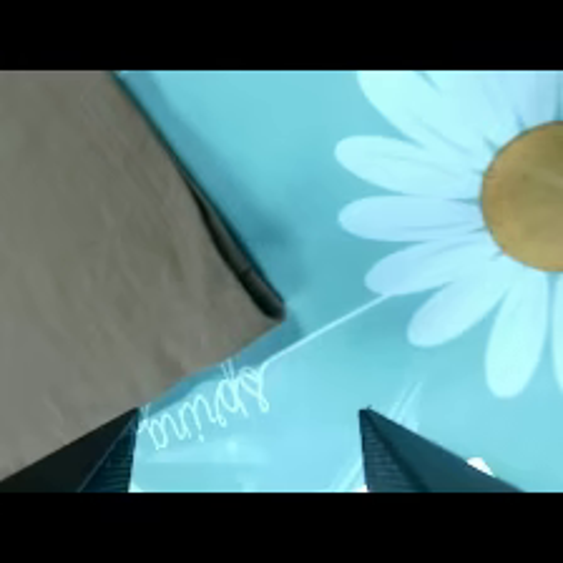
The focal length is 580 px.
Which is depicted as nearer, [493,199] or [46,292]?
[493,199]

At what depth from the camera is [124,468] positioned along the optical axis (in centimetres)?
17.8

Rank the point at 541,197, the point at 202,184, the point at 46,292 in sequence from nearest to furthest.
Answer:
the point at 541,197 < the point at 202,184 < the point at 46,292

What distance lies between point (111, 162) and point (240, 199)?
60mm

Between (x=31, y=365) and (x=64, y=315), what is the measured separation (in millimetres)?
59

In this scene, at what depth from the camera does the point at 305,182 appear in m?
0.193

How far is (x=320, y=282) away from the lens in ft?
0.684

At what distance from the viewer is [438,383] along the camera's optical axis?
201 millimetres

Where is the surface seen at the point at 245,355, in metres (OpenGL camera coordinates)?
(0.000, -0.018, -0.245)

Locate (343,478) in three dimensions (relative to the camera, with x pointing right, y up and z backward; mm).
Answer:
(42, -71, -246)

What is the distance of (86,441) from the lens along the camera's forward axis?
16.3 centimetres

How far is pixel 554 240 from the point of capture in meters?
0.161

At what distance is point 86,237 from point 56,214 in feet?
0.063

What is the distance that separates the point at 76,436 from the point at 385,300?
0.744ft

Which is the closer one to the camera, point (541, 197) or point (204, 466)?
point (541, 197)

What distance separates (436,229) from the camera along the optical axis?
0.177 meters

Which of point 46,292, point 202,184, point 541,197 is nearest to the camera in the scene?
point 541,197

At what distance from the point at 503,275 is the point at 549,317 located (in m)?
0.018

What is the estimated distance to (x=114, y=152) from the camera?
0.231 metres

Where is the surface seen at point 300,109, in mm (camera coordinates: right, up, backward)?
(18, 65, -184)

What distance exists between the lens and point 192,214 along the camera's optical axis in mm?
224

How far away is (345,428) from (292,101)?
0.127 m
